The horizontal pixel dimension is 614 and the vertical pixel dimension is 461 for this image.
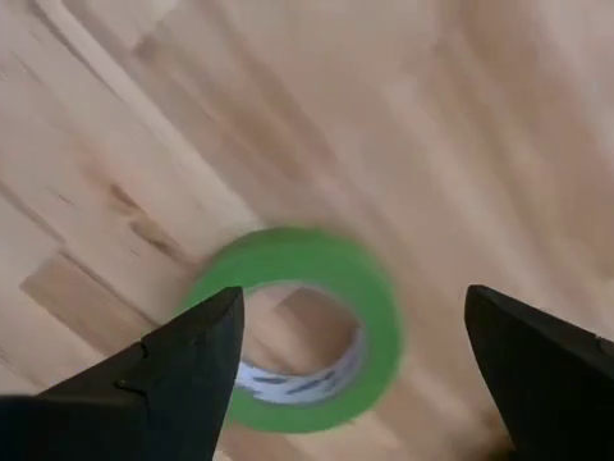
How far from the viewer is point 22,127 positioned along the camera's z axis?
205 mm

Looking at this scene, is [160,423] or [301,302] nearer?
[160,423]

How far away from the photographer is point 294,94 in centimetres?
19.8

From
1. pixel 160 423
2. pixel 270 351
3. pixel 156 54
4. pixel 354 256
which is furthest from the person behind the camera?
pixel 270 351

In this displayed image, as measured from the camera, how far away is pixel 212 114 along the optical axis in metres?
0.202

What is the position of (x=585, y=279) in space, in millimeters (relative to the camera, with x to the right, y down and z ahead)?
(161, 28, 231)

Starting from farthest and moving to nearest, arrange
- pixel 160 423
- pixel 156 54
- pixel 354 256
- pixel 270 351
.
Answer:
1. pixel 270 351
2. pixel 354 256
3. pixel 156 54
4. pixel 160 423

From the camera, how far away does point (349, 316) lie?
24.1cm

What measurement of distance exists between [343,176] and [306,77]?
51 mm

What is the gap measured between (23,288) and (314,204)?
0.562 feet

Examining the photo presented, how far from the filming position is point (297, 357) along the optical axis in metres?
0.252

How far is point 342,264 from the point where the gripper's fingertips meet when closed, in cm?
10.0

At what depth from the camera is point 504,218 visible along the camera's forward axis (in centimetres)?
21.9

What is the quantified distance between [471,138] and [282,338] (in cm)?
15.3

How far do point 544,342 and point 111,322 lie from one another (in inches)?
9.22

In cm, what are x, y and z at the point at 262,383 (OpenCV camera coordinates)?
(-2.6, 9.0, 24.4)

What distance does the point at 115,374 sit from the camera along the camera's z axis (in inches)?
2.51

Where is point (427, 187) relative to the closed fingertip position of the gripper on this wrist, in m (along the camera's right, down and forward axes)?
(0.049, -0.041, 0.105)

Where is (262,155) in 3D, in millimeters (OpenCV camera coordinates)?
(-22, -38, 209)

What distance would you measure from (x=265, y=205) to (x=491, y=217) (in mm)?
121

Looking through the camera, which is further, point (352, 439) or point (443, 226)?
point (352, 439)

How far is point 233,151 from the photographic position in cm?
20.8

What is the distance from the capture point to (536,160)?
0.681 feet

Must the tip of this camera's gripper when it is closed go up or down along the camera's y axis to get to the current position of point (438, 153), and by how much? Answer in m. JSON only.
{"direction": "up", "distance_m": 0.058}

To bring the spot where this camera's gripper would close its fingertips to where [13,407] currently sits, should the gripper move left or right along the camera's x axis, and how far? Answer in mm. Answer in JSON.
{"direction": "left", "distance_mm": 40}

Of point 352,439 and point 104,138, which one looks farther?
point 352,439

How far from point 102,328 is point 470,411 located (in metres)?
0.236
